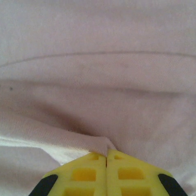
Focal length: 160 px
Please compare the spot at <173, 71> and the spot at <102, 163> and say which is nearer to the camera.
The spot at <102, 163>, by the look of it.
Report the depth value at the pink shirt at pixel <105, 81>. Report lengths in centimeters. No need to be exact.
11 centimeters from the camera.
What is the Euclidean distance between the spot at <102, 163> and the pink shirt at pixel <105, 81> (centimeters)? No need to be exact.
roughly 5 centimeters
Less than 6 centimeters between the lens and the spot at <151, 39>? Answer yes or no.
no
